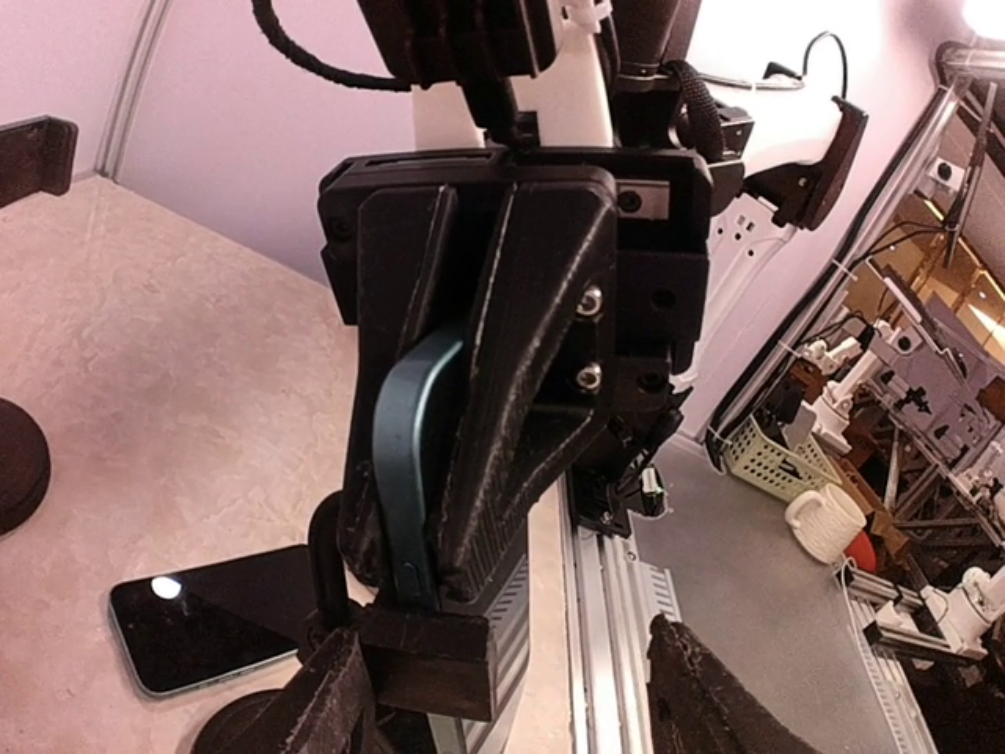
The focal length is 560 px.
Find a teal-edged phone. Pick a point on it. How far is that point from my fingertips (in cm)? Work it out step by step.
Where the fingertips would meet: at (510, 652), depth ≈ 9.4 cm
Teal-edged phone: at (405, 473), depth ≈ 7.8 cm
Forward = object depth - fingertip depth = 7.8 - 9.4 = -1.6 cm
Right of the fingertips ≈ -1.5 cm
Down from the fingertips ≈ -3.7 cm
Distance = √(forward² + right² + down²) = √((-1.6)² + (-1.5)² + (-3.7)²) = 4.3 cm
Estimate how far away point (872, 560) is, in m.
1.67
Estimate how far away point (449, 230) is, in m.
0.11
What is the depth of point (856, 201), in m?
0.66
